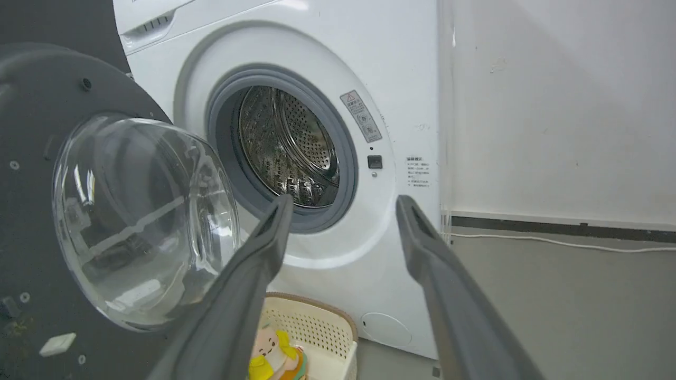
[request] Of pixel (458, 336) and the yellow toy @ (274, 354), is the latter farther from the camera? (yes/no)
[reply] Yes
